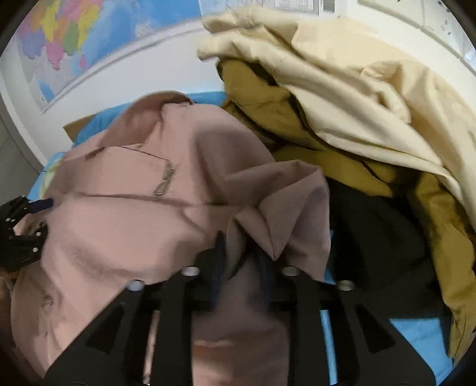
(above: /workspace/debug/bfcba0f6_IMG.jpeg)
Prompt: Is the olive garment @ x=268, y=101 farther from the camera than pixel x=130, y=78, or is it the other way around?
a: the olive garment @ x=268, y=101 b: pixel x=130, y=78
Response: b

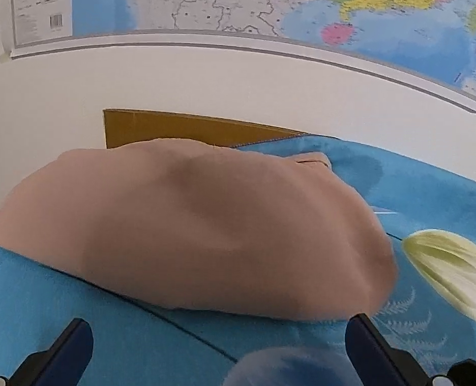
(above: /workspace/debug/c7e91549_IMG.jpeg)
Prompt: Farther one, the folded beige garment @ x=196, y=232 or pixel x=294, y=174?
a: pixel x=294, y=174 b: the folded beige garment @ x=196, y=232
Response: a

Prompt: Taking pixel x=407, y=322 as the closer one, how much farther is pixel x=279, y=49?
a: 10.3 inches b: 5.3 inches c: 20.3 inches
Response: b

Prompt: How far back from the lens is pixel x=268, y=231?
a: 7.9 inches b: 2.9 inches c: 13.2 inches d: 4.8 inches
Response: a

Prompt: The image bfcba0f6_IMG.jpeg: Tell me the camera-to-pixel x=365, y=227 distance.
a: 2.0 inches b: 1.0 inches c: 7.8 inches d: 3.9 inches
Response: d

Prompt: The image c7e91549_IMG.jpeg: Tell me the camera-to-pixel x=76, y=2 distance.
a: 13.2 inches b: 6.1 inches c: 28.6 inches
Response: a

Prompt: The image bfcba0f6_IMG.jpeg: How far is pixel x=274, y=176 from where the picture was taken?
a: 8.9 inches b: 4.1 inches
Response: b

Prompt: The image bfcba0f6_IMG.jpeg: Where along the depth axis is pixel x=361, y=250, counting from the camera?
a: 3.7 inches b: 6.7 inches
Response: a

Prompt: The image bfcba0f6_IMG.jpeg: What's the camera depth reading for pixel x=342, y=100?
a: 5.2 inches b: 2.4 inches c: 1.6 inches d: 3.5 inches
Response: d

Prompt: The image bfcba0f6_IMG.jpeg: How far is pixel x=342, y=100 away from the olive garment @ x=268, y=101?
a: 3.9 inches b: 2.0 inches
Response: b

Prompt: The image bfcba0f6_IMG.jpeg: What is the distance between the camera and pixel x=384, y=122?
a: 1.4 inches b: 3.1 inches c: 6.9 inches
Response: b

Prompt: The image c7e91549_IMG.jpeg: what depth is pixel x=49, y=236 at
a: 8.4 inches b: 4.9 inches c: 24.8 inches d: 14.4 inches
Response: a

